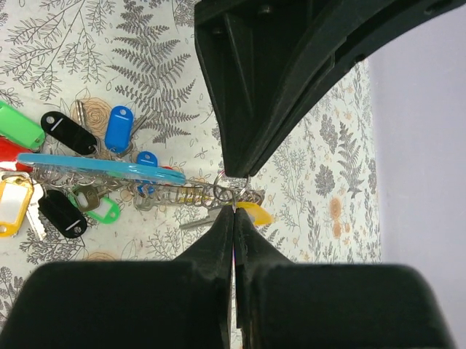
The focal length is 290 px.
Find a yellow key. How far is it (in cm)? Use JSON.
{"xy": [17, 189], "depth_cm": 22.1}
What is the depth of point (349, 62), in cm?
12.1
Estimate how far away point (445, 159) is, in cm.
56.4
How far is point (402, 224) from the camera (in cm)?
63.3
